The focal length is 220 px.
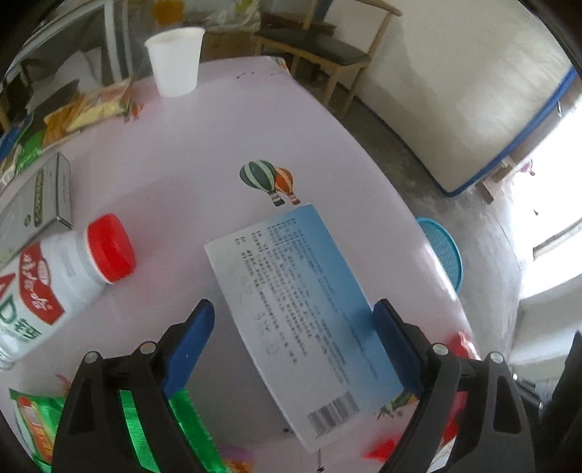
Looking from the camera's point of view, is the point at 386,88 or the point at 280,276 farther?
the point at 386,88

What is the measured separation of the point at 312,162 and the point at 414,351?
17.5cm

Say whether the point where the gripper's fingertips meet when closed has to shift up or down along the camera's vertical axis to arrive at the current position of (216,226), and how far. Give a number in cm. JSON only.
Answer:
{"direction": "up", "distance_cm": 4.8}

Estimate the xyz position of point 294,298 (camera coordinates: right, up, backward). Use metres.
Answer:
(0.002, -0.027, -0.111)

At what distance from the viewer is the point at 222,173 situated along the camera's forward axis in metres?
0.171

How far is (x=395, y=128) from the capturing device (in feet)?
3.423

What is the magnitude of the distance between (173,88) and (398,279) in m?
0.317

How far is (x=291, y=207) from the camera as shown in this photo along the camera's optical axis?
0.561 ft

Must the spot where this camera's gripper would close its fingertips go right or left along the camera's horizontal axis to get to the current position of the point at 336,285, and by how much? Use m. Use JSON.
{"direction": "right", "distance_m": 0.024}

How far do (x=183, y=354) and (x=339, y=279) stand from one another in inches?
3.37

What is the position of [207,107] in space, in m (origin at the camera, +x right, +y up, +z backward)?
(-0.095, 0.156, -0.206)

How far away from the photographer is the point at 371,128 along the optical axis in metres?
1.033

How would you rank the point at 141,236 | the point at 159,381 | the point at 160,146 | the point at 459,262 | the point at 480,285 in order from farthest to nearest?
the point at 480,285
the point at 459,262
the point at 160,146
the point at 141,236
the point at 159,381

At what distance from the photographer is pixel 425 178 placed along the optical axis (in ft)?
3.228

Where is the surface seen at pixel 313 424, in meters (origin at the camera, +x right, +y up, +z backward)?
(0.011, -0.090, -0.086)

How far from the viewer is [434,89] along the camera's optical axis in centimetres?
72.7

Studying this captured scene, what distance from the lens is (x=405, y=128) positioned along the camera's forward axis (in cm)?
99.4

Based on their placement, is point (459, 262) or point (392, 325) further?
point (459, 262)

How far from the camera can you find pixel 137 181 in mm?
152

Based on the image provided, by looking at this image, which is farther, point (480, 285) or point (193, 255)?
point (480, 285)

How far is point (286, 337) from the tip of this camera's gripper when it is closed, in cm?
3.0

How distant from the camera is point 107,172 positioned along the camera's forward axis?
0.485ft

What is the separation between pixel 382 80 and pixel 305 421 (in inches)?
55.19

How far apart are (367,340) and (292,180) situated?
5.31 inches

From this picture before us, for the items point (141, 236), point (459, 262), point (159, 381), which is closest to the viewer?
point (159, 381)

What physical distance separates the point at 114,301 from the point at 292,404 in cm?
12.8

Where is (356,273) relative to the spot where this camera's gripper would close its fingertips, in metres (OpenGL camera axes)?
(0.048, 0.014, -0.029)
